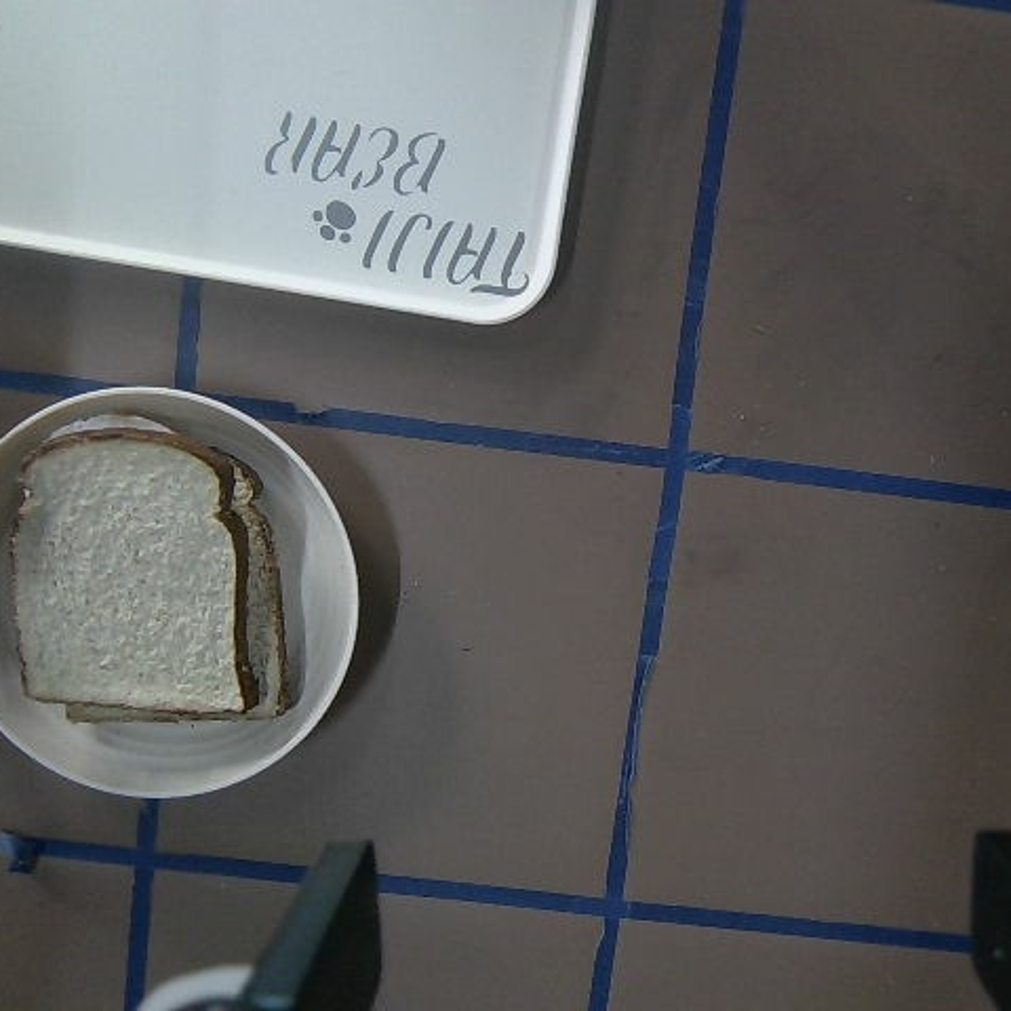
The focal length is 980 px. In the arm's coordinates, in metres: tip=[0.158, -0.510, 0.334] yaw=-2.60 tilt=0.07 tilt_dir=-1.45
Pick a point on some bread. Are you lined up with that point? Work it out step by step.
Bread: pixel (131, 538)
Where the gripper would land: (604, 589)
Error right in the image ≈ -0.213 m
Error up in the image ≈ 0.035 m
Image right, in the arm's axes = (cos(yaw), sin(yaw)) = (cos(-2.60), sin(-2.60)) = (-0.857, -0.516)
Image up, in the arm's axes = (-sin(yaw), cos(yaw)) = (0.516, -0.857)
Move = error right × image right + error up × image up = -0.213 × (-0.857, -0.516) + 0.035 × (0.516, -0.857) = (0.201, 0.080) m
New position = tip + move = (0.158, -0.510) + (0.201, 0.080) = (0.359, -0.430) m
Distance to move = √(0.201² + 0.080²) = 0.216 m
Lined up (within 0.02 m)? 0.216 ≥ 0.02, so no
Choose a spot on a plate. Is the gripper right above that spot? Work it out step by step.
Plate: pixel (135, 759)
Where the gripper would land: (604, 589)
Error right in the image ≈ -0.234 m
Error up in the image ≈ -0.078 m
Image right, in the arm's axes = (cos(yaw), sin(yaw)) = (cos(-2.60), sin(-2.60)) = (-0.857, -0.516)
Image up, in the arm's axes = (-sin(yaw), cos(yaw)) = (0.516, -0.857)
Move = error right × image right + error up × image up = -0.234 × (-0.857, -0.516) + (-0.078) × (0.516, -0.857) = (0.160, 0.188) m
New position = tip + move = (0.158, -0.510) + (0.160, 0.188) = (0.318, -0.322) m
Distance to move = √(0.160² + 0.188²) = 0.247 m
Lined up (within 0.02 m)? 0.247 ≥ 0.02, so no
